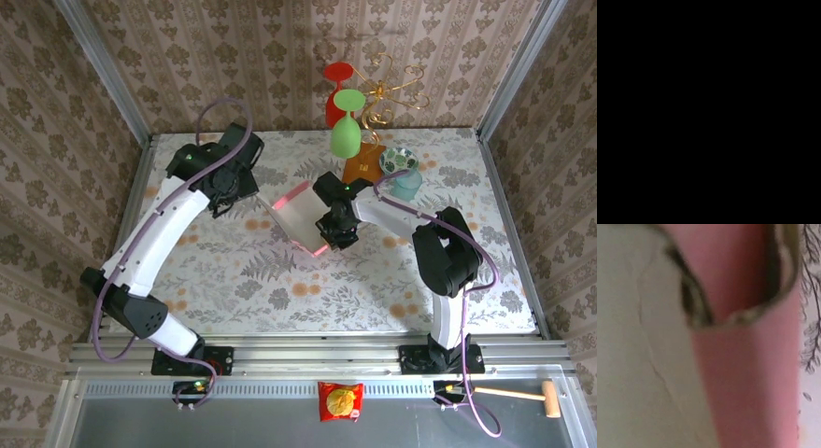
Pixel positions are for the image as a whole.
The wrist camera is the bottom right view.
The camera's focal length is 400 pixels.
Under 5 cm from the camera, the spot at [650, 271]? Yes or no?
No.
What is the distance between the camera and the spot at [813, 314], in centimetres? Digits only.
11.1
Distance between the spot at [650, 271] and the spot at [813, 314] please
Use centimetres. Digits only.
4.4
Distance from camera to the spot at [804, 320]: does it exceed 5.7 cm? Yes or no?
Yes.
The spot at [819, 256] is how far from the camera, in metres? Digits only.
0.103
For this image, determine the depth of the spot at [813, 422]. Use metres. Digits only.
0.130
